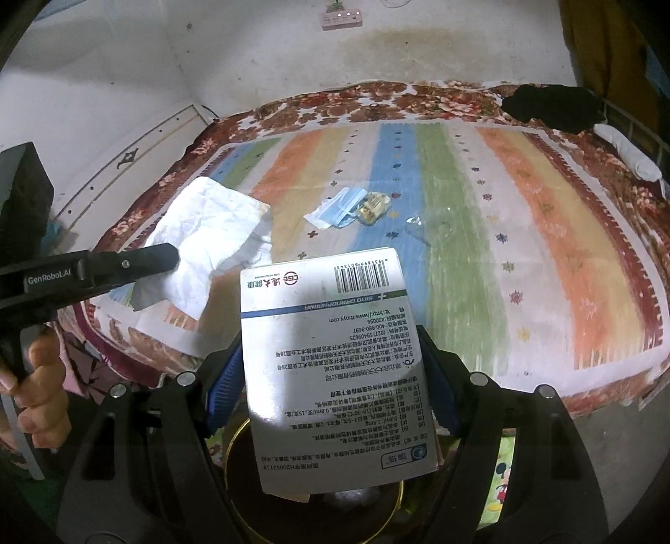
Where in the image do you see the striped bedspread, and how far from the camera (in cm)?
(544,250), 31.6 cm

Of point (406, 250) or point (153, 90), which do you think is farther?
point (153, 90)

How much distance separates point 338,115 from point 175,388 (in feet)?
3.532

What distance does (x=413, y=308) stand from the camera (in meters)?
0.313

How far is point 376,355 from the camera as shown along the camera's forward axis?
9.2 cm

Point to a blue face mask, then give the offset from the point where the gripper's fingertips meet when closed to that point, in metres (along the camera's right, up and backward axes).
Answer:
[341, 209], offset (0.016, 0.137, -0.329)

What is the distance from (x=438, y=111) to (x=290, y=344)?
3.354ft

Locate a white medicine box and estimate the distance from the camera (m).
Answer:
(330, 356), 0.092 m

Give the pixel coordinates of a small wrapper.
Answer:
(372, 206)

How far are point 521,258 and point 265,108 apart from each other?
133.1cm

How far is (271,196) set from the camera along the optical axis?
0.601 meters

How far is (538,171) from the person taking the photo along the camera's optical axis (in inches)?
18.15

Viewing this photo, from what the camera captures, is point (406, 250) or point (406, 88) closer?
point (406, 250)

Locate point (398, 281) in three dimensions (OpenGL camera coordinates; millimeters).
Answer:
(27, -7, -104)

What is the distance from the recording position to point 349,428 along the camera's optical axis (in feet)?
0.256

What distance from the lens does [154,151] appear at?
952 mm

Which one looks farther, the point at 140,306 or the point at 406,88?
the point at 406,88

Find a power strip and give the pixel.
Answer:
(341, 18)

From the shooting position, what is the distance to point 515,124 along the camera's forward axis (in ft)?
2.202

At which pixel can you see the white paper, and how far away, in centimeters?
(205, 234), 15.0 centimeters

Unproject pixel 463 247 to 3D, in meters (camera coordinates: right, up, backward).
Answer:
(0.205, 0.027, -0.365)

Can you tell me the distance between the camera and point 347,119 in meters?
0.882

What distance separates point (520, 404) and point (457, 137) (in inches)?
30.96
